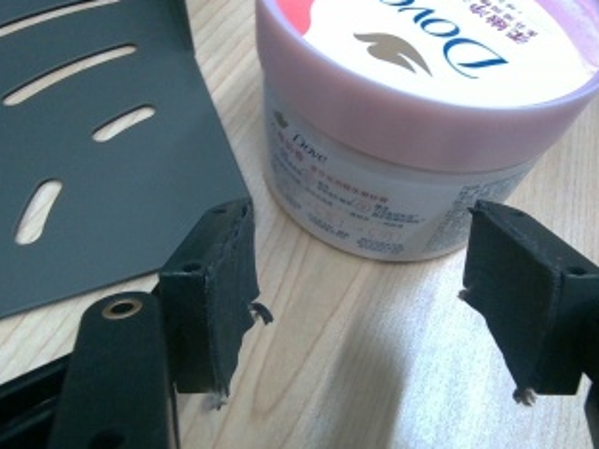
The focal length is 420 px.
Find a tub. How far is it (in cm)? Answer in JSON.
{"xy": [417, 114], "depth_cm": 9.0}
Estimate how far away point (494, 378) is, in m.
0.13
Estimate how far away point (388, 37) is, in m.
0.10
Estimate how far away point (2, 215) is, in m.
0.14
